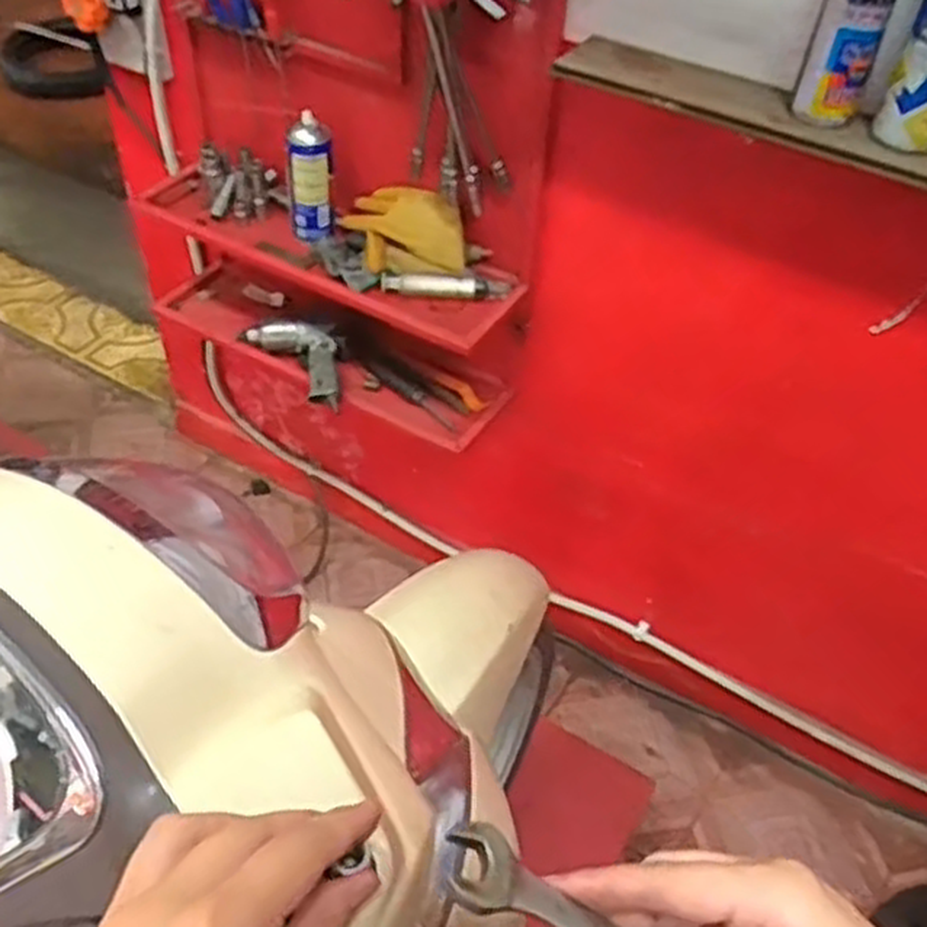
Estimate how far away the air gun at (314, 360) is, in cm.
146.7
